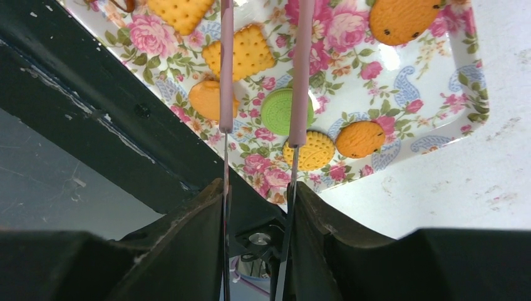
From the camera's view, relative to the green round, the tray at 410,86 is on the right.
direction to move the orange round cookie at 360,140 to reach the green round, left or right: left
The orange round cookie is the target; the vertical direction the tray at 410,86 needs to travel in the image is down.
